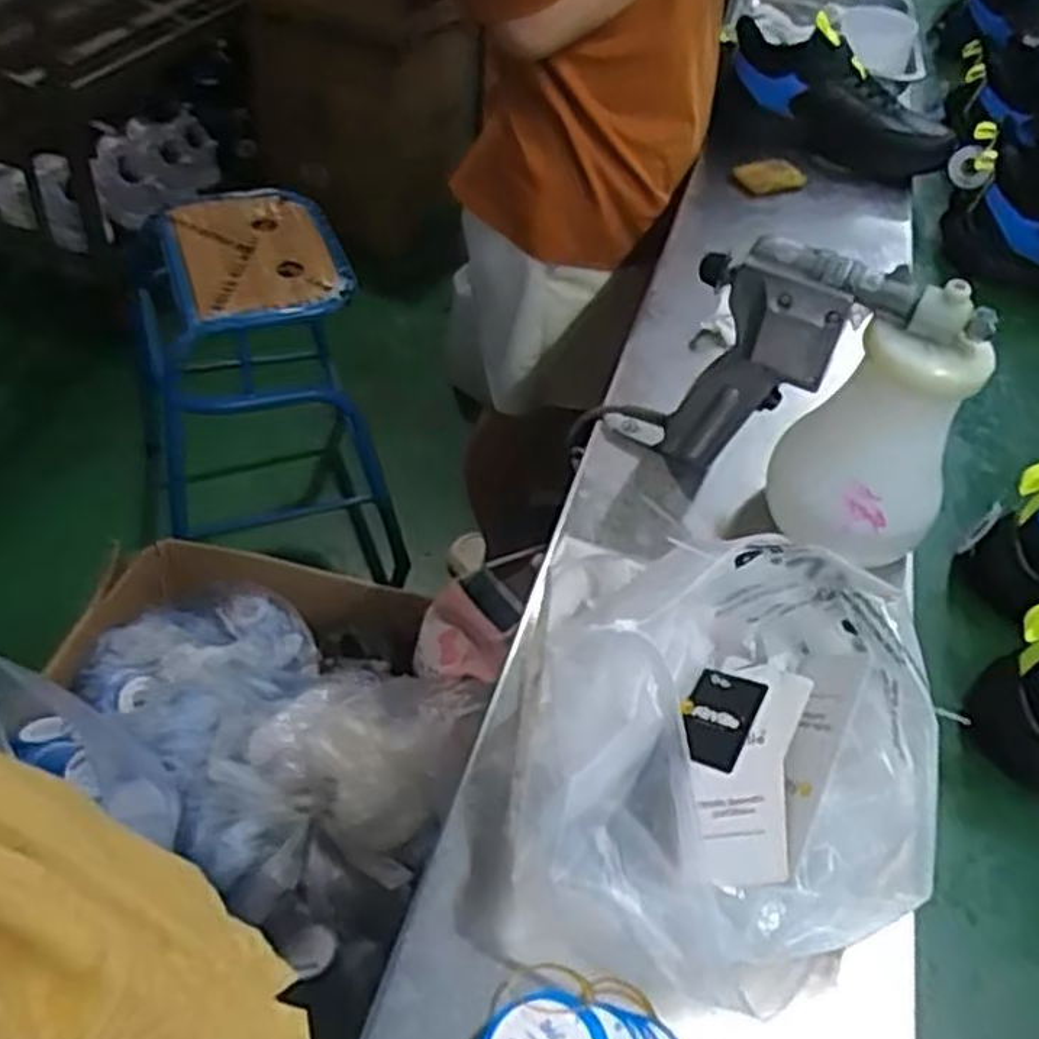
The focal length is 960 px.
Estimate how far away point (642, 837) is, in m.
0.433
